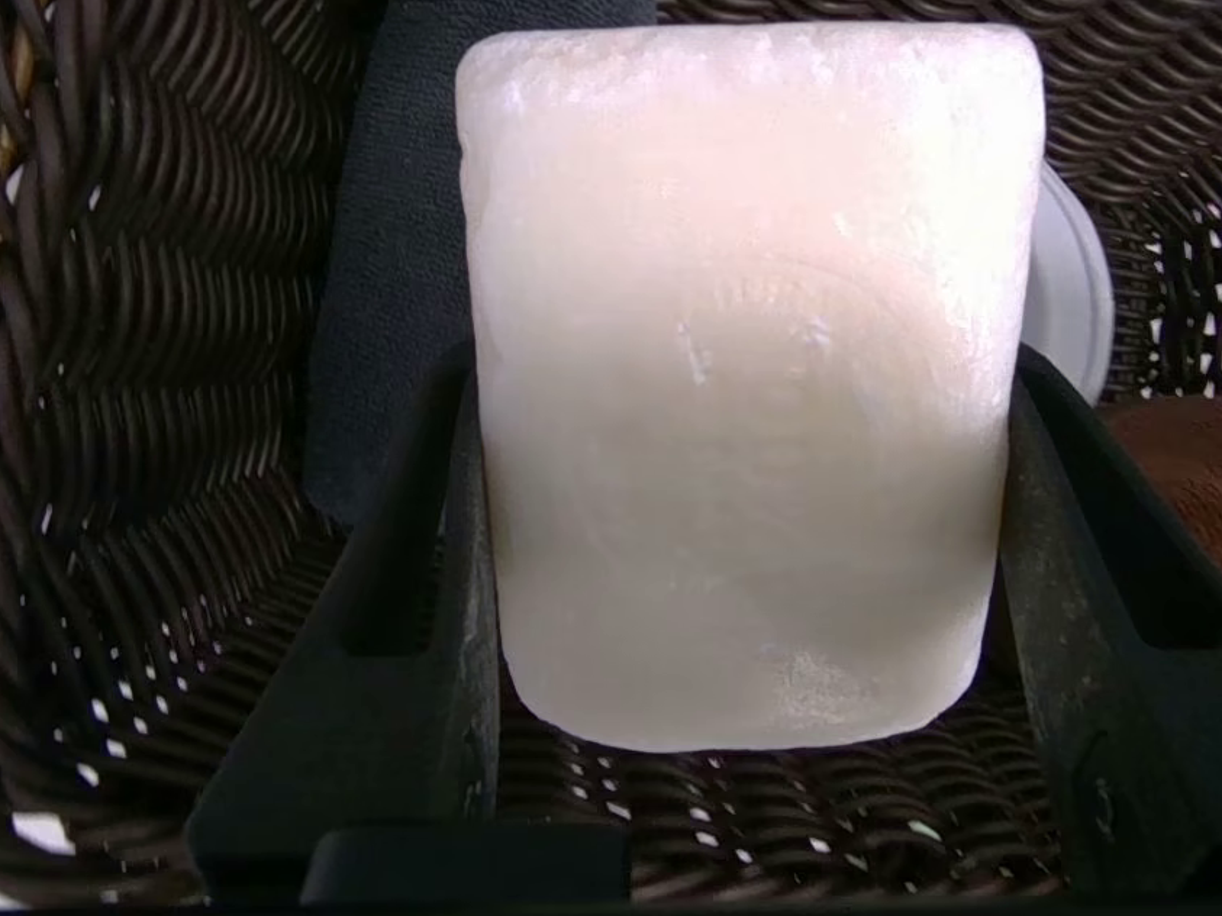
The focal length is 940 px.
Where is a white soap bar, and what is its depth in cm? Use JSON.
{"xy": [747, 189], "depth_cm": 9.0}
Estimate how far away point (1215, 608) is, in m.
0.076
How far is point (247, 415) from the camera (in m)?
0.195
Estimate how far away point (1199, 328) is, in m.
0.262
